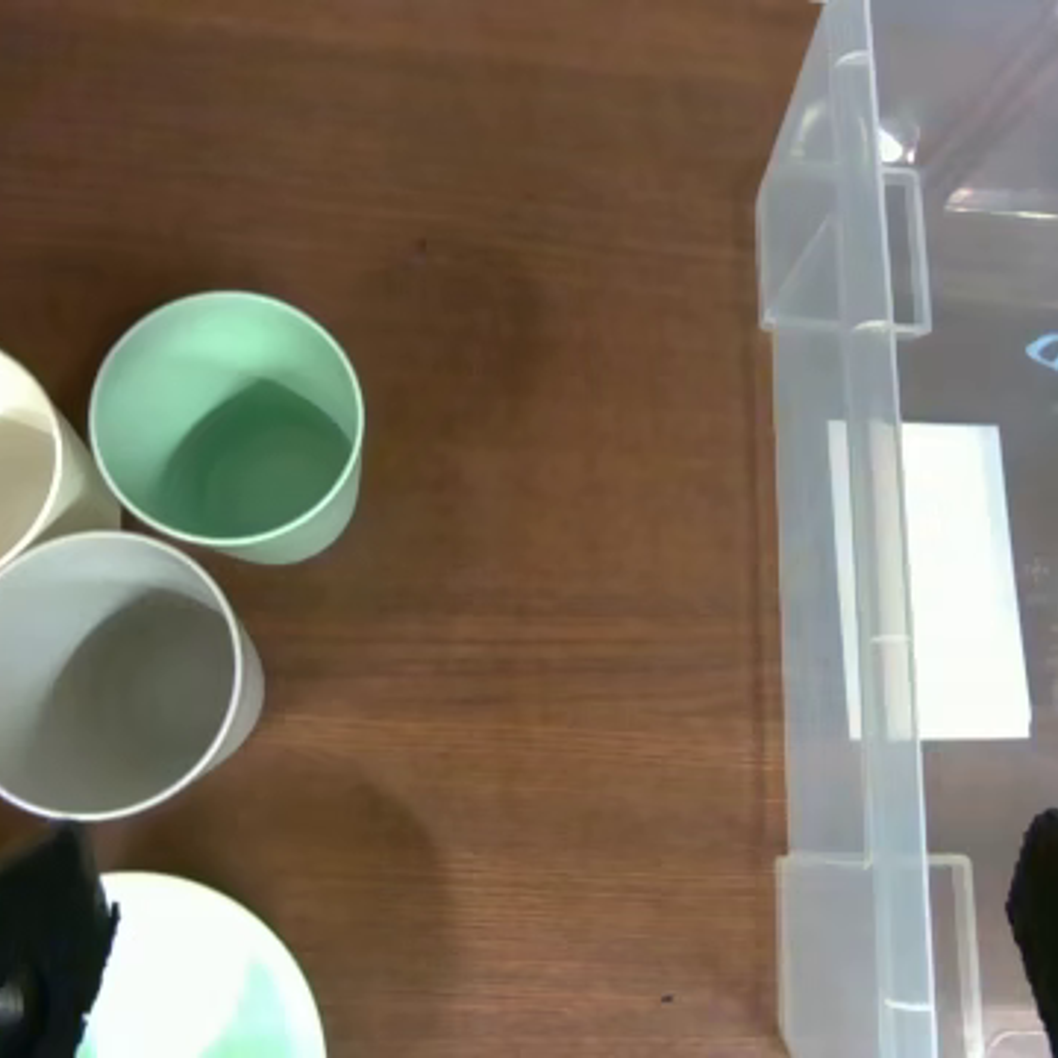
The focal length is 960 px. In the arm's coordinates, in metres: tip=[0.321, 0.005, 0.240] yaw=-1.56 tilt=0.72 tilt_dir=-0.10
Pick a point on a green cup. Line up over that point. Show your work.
Green cup: pixel (224, 401)
Spot straight below the gripper: (499, 808)
Error right in the picture ≈ -0.101 m
Error up in the picture ≈ 0.138 m
Picture right, in the arm's axes = (cos(yaw), sin(yaw)) = (cos(-1.56), sin(-1.56)) = (0.011, -1.000)
Picture up, in the arm's axes = (-sin(yaw), cos(yaw)) = (1.000, 0.011)
Move = error right · picture right + error up · picture up = -0.101 · (0.011, -1.000) + 0.138 · (1.000, 0.011) = (0.137, 0.103) m
Target = tip + move = (0.321, 0.005) + (0.137, 0.103) = (0.458, 0.108) m
Length of the move = √(0.137² + 0.103²) = 0.171 m
Lined up to begin with (within 0.02 m)? 0.171 ≥ 0.02, so no
